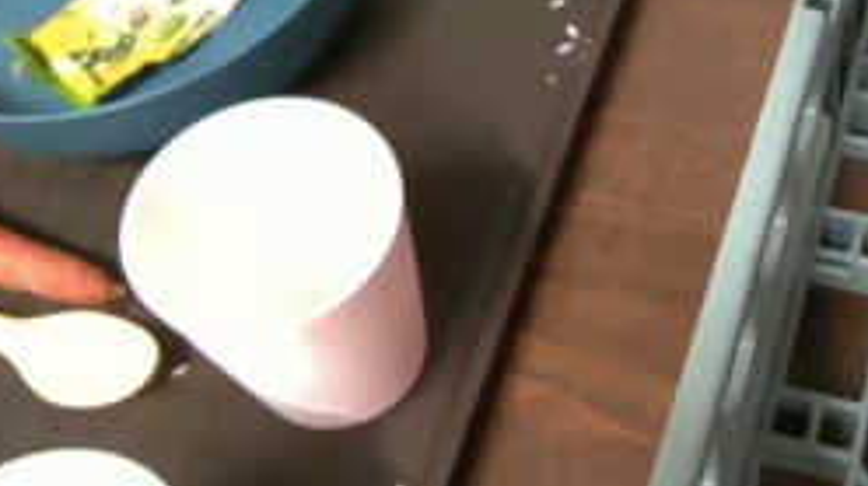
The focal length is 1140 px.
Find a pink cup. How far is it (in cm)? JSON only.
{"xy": [267, 232], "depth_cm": 34.2}
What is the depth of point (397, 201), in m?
0.297
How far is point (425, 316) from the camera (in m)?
0.361
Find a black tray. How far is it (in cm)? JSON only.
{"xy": [446, 64], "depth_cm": 43.5}
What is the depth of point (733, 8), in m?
0.438
